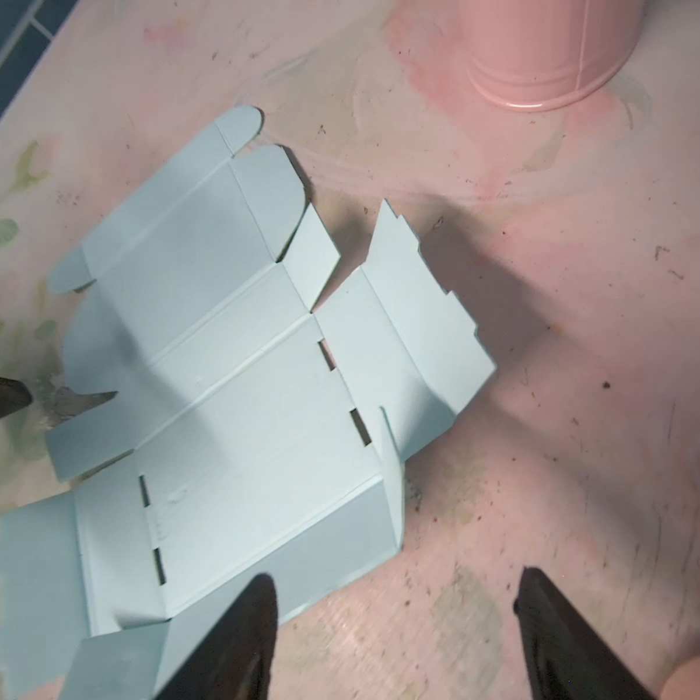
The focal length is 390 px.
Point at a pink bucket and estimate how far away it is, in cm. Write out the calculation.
Pixel: (547, 49)
Edges: (467, 55), (629, 55)
Span in pixels = 629 - 467 = 162 px
Real span ~ 8.1 cm
Depth = focal length * real span / span in pixels = 390 * 8.1 / 162 = 19.5 cm
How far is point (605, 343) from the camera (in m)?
0.183
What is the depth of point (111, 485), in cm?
26.1
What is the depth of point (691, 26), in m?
0.201
